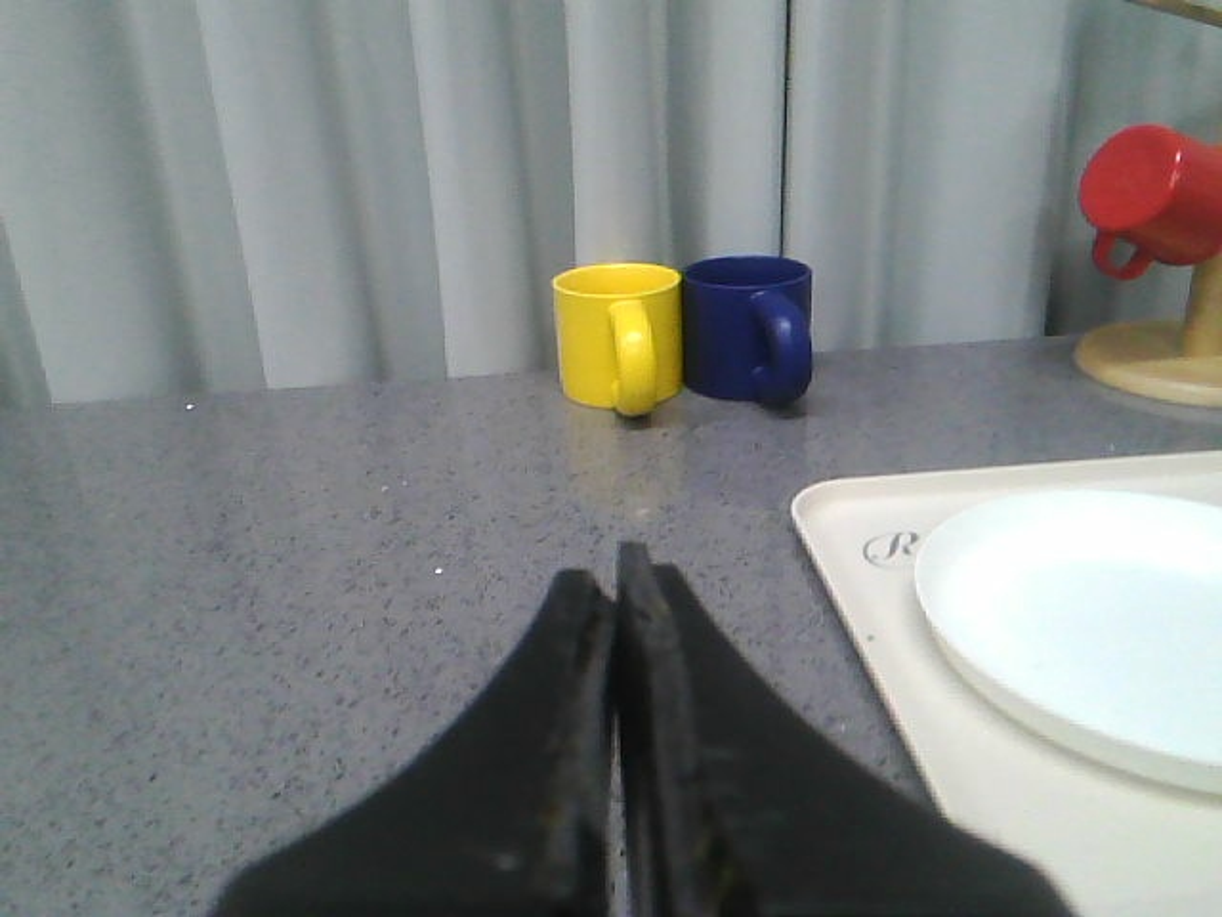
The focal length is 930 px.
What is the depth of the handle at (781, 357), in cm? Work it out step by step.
Physical size ≈ 6.9 cm
Edge pixels: (780, 294), (783, 403)
Size in the image = sqrt((783 - 780)^2 + (403 - 294)^2) = 109 px
Distance from the camera = focal length * physical size / size in the image = 930 * 6.9 / 109 = 58.9 cm
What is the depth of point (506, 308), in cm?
69.9
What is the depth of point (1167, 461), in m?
0.492
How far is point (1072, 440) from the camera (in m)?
0.547
